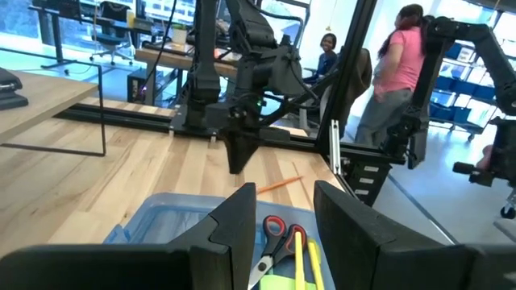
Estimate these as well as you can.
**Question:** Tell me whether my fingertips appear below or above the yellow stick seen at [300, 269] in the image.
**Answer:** above

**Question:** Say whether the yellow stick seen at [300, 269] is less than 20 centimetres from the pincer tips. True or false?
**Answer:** false

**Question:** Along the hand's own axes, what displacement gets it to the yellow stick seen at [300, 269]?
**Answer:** 4.2 centimetres to the right, then 21.5 centimetres down, then 17.4 centimetres forward

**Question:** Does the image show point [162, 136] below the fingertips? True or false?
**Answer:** false

